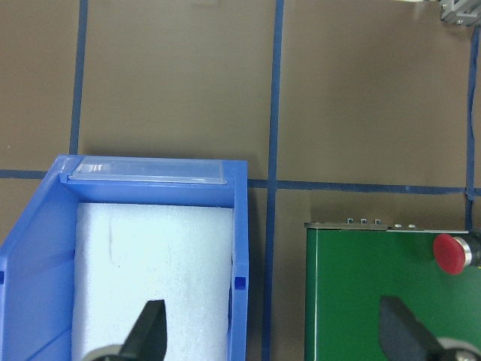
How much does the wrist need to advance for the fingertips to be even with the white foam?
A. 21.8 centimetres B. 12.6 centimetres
A
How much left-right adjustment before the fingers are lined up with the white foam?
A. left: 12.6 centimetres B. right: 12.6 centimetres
A
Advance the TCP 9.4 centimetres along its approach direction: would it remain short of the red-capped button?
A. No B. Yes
B
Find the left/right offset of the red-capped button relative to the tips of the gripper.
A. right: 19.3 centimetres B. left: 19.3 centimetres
A
